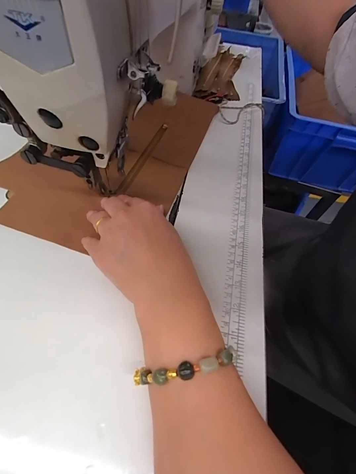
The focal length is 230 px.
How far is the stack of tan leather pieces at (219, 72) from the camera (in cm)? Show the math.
Edges: (219, 51), (219, 103)
Real size ≈ 11.7 cm
Size in pixels = 103 - 51 = 52 px
Depth = focal length * real size / size in pixels = 230 * 11.7 / 52 = 51.8 cm
